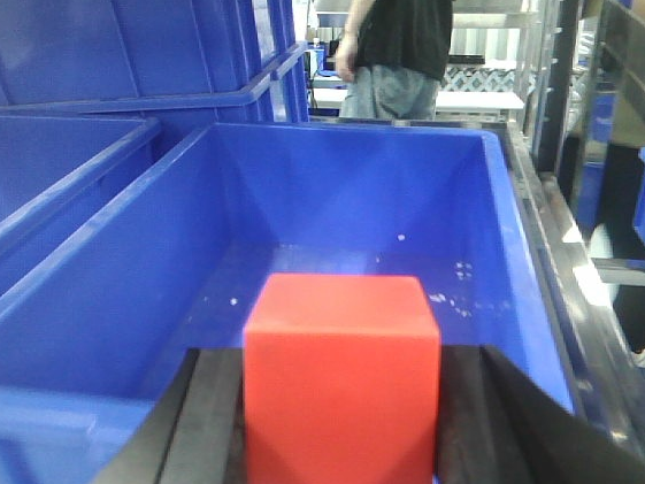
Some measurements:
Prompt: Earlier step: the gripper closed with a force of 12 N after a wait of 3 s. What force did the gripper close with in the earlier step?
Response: 12 N

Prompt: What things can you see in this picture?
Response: I can see a red-orange block, a black gripper, several blue bins, metal framing and part of a person.

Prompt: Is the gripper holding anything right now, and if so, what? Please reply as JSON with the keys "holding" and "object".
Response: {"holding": true, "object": "red-orange block"}

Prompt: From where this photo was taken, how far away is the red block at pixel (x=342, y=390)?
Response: 10.1 centimetres.

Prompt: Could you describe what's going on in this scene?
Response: A dark gripper holds a bright block in front of an open, empty-looking plastic bin. More bins of the same colour sit to the left, and a person in a dark top stands in the background near some metal framing.

